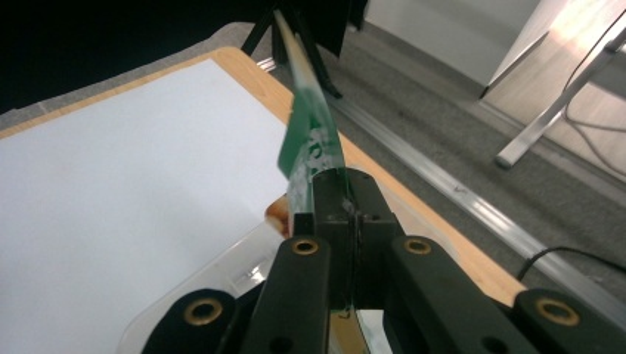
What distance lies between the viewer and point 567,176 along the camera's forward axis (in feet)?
4.247

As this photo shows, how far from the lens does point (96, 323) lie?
277 millimetres

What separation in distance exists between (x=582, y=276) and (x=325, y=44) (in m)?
1.293

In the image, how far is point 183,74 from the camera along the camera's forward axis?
1.568 feet

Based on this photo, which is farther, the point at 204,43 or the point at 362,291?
the point at 204,43

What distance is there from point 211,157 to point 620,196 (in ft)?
5.212

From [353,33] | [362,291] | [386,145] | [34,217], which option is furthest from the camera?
[353,33]

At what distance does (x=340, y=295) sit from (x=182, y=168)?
34.0 cm

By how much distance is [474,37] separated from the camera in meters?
1.414

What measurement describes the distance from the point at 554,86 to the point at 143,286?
2.021m

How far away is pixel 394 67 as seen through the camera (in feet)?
5.325

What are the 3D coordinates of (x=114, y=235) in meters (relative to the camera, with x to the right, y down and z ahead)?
(-0.202, 0.060, 0.325)

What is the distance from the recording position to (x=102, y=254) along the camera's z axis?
0.313 m

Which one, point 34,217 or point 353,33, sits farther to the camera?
point 353,33

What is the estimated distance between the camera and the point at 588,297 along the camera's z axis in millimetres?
1014

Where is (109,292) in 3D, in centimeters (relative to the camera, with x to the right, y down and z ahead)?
(-18.6, 10.7, 29.3)

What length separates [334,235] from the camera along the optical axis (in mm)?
80
